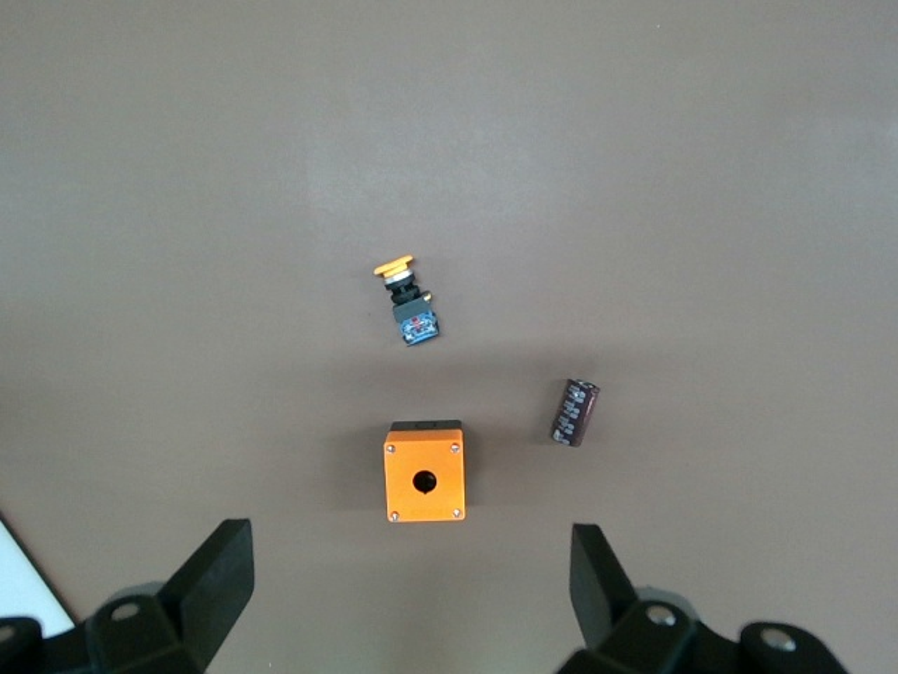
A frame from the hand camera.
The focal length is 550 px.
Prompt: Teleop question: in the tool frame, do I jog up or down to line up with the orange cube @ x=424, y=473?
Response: down

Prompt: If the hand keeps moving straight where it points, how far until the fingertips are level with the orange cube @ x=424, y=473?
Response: around 33.5 cm

